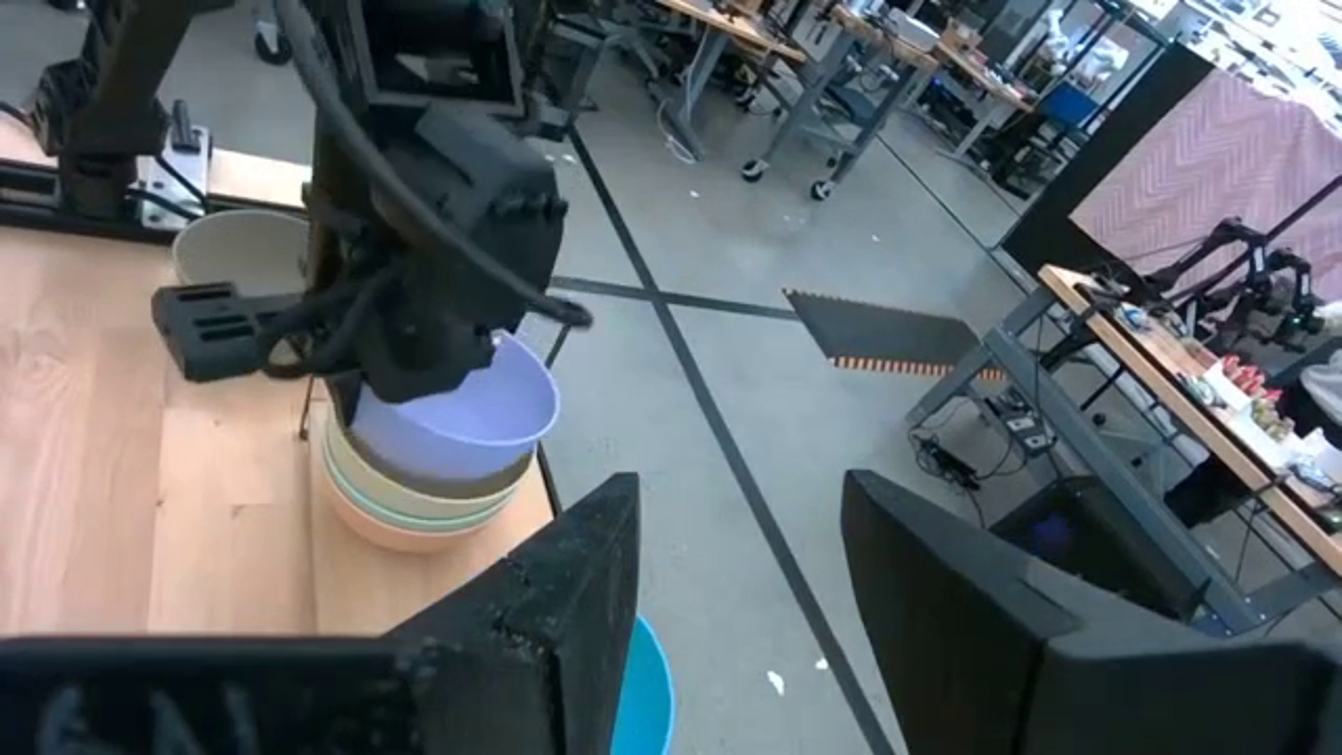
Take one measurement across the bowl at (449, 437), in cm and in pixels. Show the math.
True size ≈ 14.0 cm
Edge pixels: (373, 452), (553, 381)
Size in pixels = sqrt((553 - 373)^2 + (452 - 381)^2) = 193 px
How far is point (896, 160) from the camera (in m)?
5.71
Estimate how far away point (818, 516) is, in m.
2.20
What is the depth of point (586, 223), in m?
2.79
